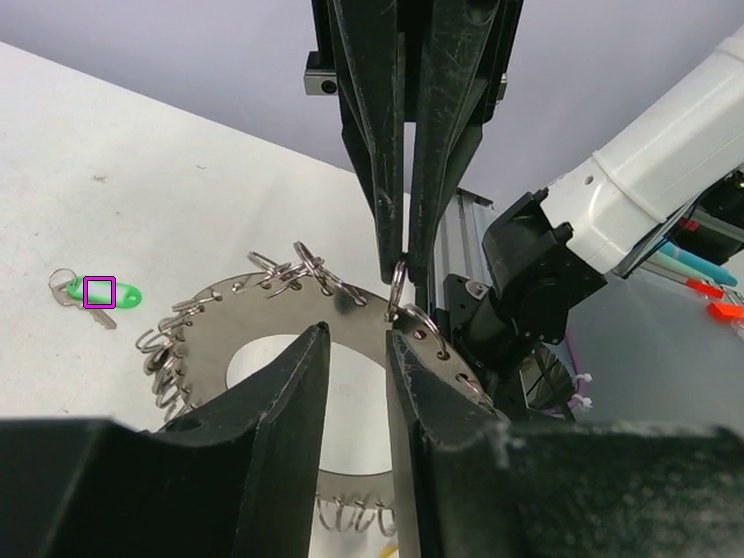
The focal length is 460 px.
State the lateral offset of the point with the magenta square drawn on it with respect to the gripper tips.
Left 19.1 centimetres.
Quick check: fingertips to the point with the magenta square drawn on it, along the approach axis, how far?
11.8 centimetres.
